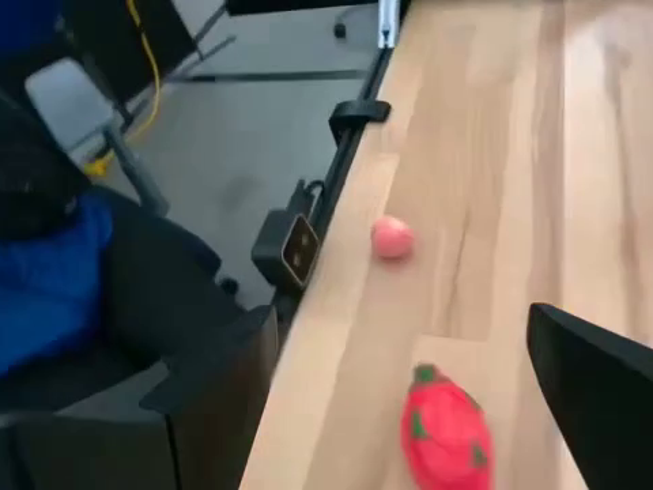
(1) Which is safer from a crop that removes the top part of the photo, the pink ball at (392, 237) or the strawberry at (446, 436)?
Options: the pink ball | the strawberry
Solution: the strawberry
(2) Suppose a sound pulse were emitted from the camera. Which would it hit later, the pink ball at (392, 237) or the strawberry at (446, 436)?
Options: the strawberry | the pink ball
Solution: the pink ball
